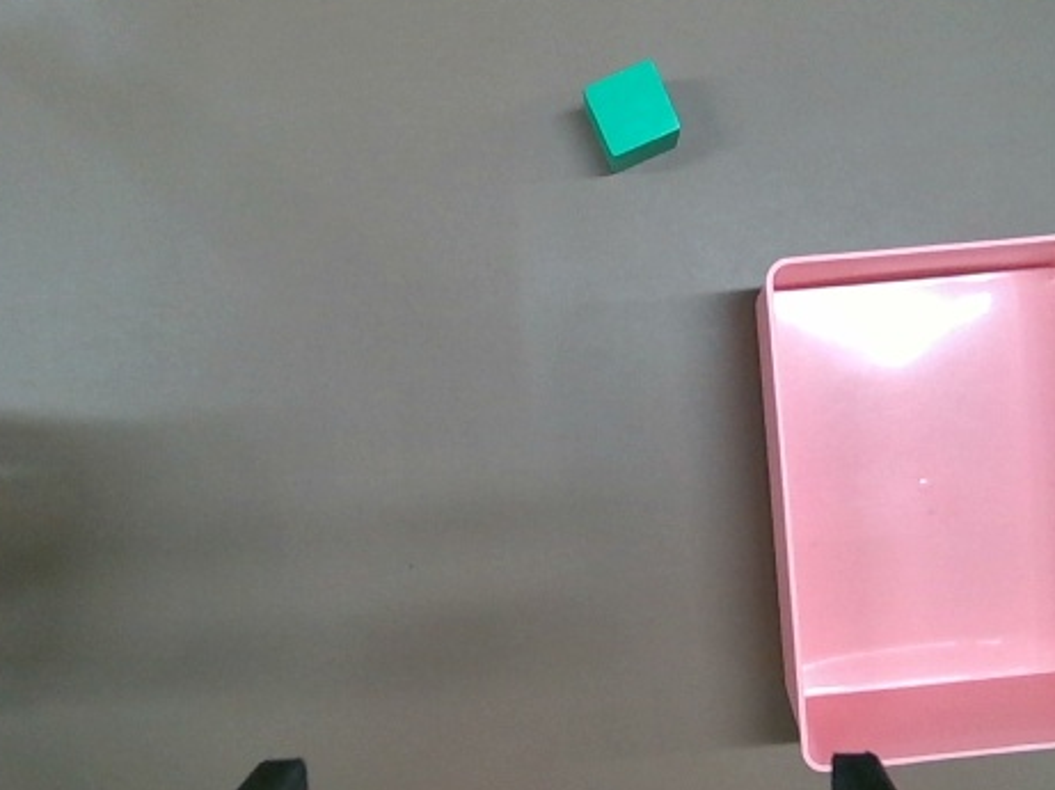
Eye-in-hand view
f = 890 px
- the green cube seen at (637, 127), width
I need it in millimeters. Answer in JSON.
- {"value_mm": 49}
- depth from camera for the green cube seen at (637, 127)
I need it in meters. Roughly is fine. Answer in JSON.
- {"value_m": 0.57}
